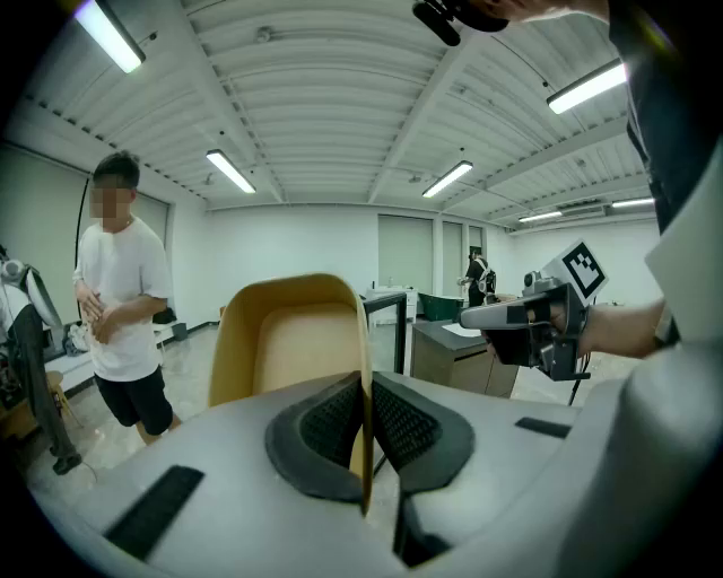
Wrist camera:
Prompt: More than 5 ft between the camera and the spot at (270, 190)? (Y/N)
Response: Y

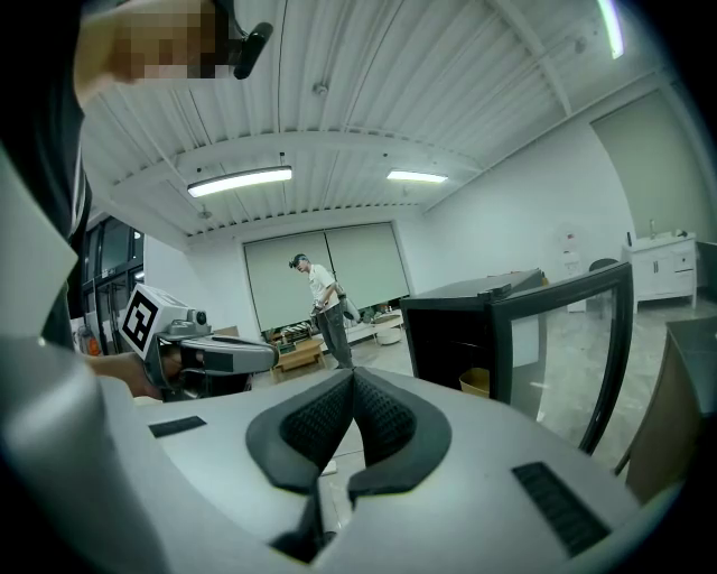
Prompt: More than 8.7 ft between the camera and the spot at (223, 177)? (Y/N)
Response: N

